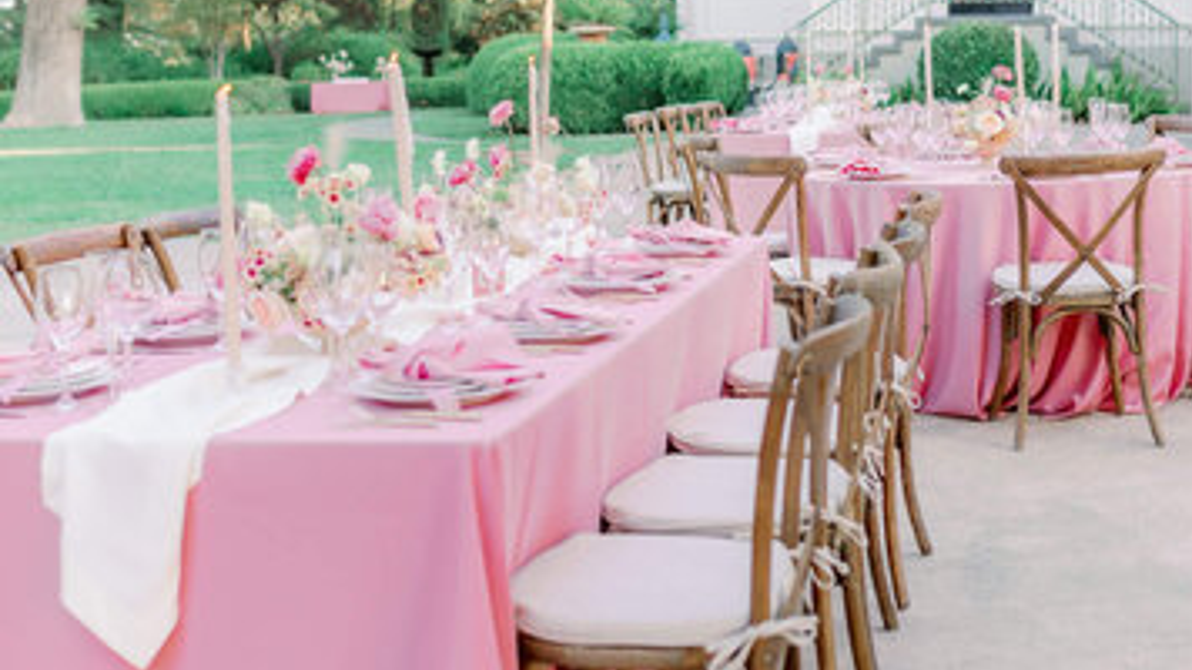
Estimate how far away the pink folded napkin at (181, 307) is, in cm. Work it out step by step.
Endpoints: (146, 316), (218, 314)
Real size ≈ 17.2 cm
Apparent size = √((218 - 146)² + (316 - 314)²) = 72 px
Focal length ≈ 1760 px
Depth = focal length · real size / apparent size = 1760 · 17.2 / 72 = 420.4 cm
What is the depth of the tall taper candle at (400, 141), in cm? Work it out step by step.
Endpoints: (393, 53), (411, 207)
Real size ≈ 36.3 cm
Apparent size = √((411 - 393)² + (207 - 53)²) = 155 px
Depth = focal length · real size / apparent size = 1760 · 36.3 / 155 = 412.2 cm
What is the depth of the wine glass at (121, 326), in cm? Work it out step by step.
Endpoints: (138, 250), (111, 392)
Real size ≈ 31.7 cm
Apparent size = √((138 - 111)² + (392 - 250)²) = 145 px
Depth = focal length · real size / apparent size = 1760 · 31.7 / 145 = 384.8 cm
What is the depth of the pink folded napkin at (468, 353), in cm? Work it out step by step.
Endpoints: (398, 352), (520, 348)
Real size ≈ 25.5 cm
Apparent size = √((520 - 398)² + (352 - 348)²) = 122 px
Depth = focal length · real size / apparent size = 1760 · 25.5 / 122 = 367.9 cm
